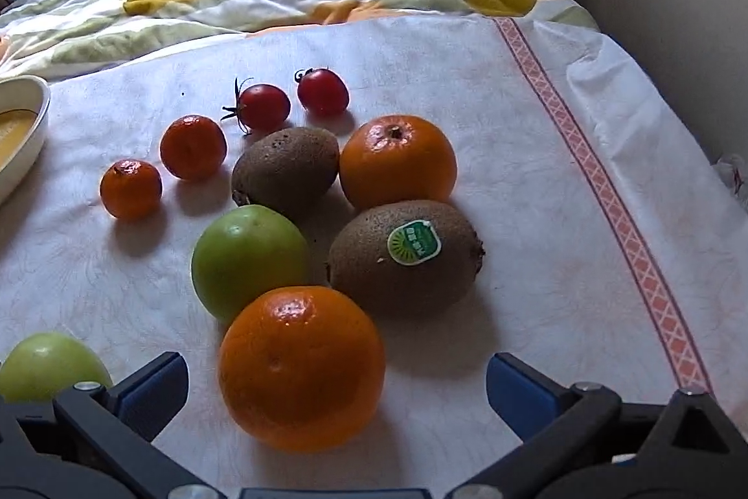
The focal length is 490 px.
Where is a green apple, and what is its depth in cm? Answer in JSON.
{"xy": [252, 249], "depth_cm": 19.5}
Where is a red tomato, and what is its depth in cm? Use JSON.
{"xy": [320, 88], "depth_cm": 29.9}
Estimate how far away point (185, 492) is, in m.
0.06
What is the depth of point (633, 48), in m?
0.84
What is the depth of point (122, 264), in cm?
25.2
